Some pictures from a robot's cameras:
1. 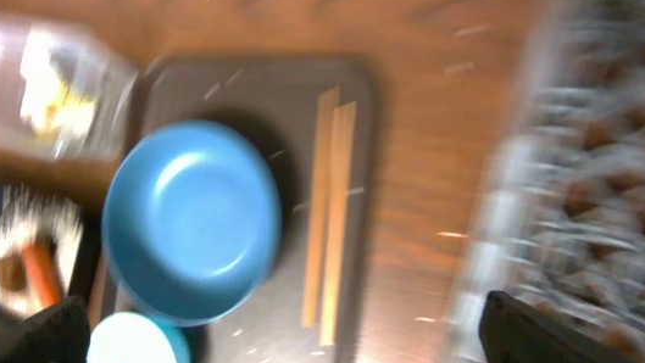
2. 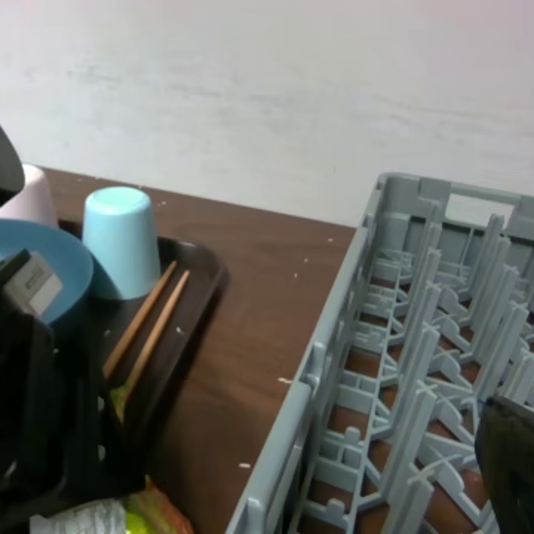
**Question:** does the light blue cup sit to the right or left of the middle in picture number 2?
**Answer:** left

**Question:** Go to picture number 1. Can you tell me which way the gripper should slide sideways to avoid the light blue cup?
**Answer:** right

